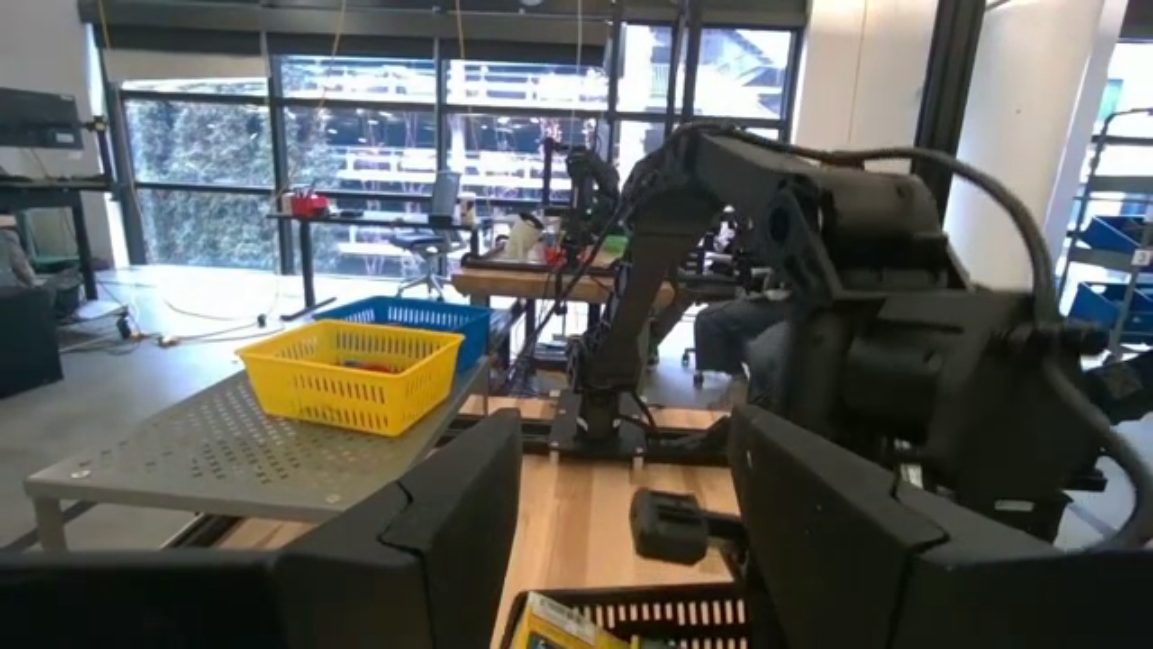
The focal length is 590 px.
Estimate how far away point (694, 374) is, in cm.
321.4
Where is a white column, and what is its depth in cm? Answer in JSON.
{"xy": [1047, 36], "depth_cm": 345.6}
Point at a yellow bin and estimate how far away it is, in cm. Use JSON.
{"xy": [314, 384], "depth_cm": 45.4}
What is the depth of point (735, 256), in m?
2.54
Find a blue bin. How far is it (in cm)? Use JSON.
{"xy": [418, 314], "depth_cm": 61.4}
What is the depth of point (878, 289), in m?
0.27
